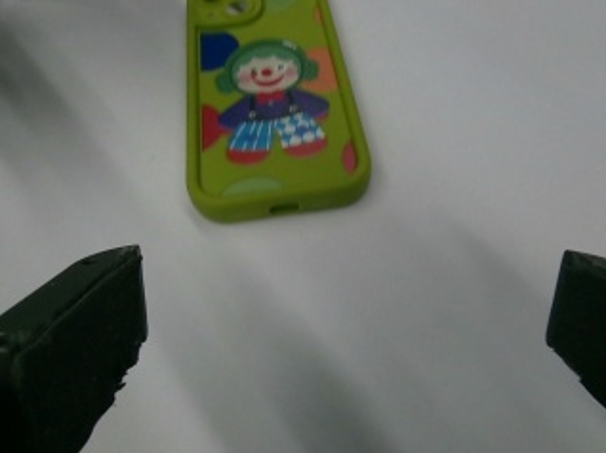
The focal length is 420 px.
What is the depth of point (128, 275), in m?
0.08
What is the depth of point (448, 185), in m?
0.17
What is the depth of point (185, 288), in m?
0.16
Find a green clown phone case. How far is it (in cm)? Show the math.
Position in the image: (279, 155)
Endpoints: (187, 110), (357, 110)
Span in pixels = 357 − 187 = 170 px
Real span ≈ 7.6 cm
Distance from the camera = focal length × real span / span in pixels = 420 × 7.6 / 170 = 18.8 cm
